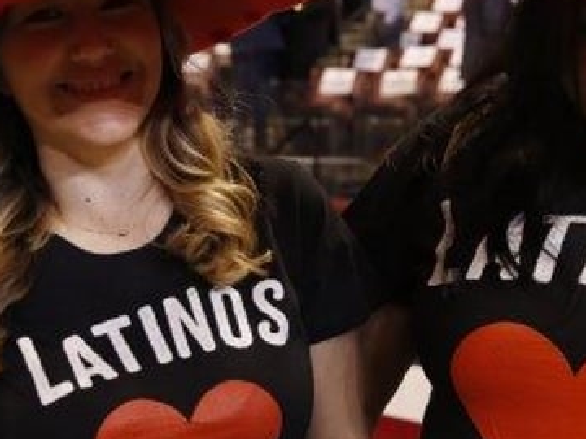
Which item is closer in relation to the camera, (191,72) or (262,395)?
(262,395)

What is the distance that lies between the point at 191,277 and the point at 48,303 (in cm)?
15

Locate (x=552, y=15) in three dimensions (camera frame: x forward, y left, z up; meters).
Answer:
(1.22, -0.26, 0.21)

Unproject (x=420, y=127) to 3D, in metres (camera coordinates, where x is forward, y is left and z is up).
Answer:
(1.44, -0.15, 0.11)

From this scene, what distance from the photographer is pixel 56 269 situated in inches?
53.0

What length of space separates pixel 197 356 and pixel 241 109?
0.52m

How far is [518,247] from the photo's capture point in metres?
1.24

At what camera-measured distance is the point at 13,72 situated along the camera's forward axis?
1.36 meters

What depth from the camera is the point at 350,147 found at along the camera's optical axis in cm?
866

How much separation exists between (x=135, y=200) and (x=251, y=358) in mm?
224

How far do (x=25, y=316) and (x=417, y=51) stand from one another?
335 inches

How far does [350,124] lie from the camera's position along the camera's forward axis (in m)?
8.64

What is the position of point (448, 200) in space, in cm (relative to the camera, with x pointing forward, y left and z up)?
(133, -17, 2)

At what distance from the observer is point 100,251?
1.37m

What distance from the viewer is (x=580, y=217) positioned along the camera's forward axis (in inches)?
47.9

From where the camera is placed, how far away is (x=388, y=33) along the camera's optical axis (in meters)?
11.0

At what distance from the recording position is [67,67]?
1333 millimetres

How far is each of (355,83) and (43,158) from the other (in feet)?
26.2

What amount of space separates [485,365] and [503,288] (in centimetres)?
8

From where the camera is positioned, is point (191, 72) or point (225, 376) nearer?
point (225, 376)

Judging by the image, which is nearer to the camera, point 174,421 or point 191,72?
point 174,421
